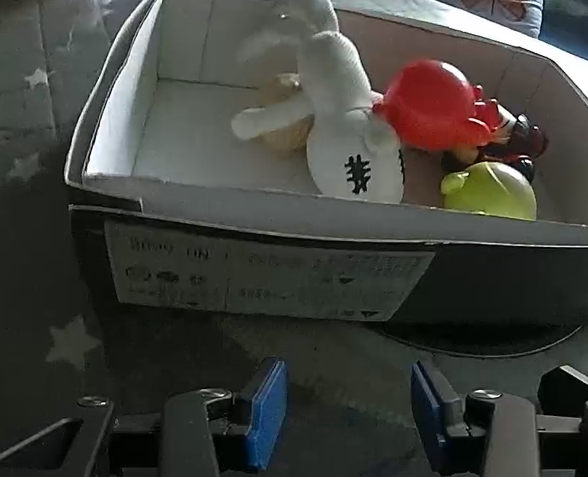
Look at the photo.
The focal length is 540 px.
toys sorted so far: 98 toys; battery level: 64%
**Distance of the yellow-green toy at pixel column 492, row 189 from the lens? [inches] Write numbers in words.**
ten inches

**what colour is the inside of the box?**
the inside of the box is white.

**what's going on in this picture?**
a gripper with two jaws is in front of an open box that has a few small toys inside.

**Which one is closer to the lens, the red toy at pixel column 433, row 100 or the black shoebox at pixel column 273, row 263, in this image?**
the black shoebox

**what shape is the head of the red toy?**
it's rounded, kind of like a ball.

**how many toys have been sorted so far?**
98 toys

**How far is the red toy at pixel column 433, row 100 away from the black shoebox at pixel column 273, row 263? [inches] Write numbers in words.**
five inches

